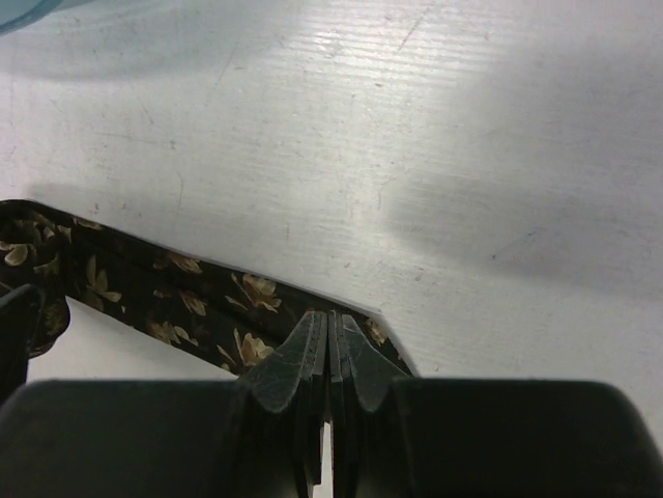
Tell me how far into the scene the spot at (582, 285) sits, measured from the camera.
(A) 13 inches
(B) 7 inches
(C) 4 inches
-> B
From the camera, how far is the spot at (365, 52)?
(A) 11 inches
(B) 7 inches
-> B
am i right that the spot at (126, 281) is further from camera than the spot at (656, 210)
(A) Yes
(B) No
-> A
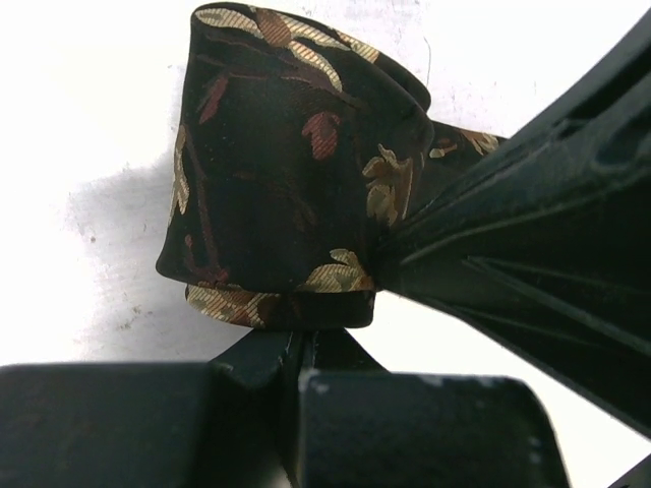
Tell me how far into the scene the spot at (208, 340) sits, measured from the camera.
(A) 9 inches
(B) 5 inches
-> B
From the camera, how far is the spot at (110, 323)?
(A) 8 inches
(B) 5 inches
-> B
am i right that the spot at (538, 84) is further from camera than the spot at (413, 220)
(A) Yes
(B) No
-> A
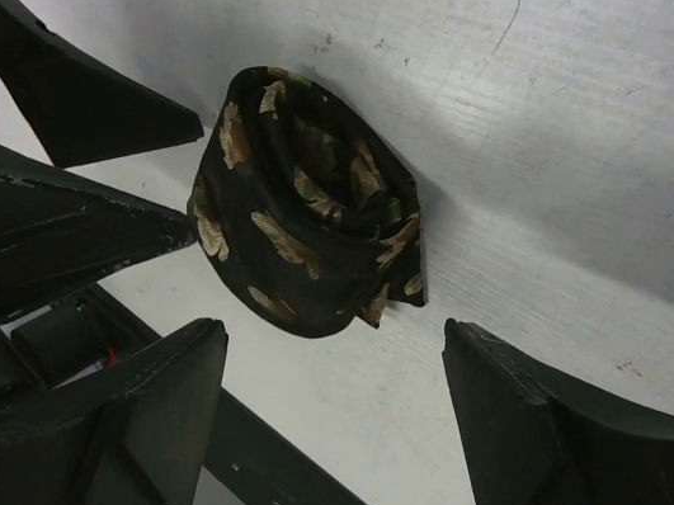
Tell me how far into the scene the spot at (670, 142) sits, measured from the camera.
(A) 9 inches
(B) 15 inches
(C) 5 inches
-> C
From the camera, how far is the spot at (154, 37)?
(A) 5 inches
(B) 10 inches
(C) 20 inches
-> B
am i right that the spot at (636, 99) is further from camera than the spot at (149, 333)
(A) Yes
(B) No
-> B
